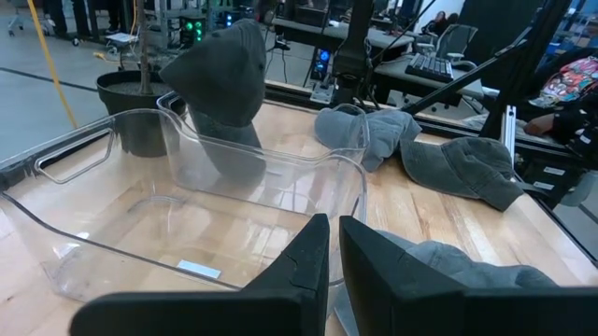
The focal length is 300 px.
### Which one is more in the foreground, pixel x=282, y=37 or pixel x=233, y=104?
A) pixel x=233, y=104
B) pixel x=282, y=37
A

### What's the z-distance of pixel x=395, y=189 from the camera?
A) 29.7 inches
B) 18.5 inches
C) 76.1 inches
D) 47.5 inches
B

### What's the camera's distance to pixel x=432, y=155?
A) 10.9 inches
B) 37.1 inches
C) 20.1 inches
C

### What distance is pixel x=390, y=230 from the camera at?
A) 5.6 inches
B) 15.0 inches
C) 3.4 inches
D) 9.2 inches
B

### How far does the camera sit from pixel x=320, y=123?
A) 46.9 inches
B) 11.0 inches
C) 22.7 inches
C

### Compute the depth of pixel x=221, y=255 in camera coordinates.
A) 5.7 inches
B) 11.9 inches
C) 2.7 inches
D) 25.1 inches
B

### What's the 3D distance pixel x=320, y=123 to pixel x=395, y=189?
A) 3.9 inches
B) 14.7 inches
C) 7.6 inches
C

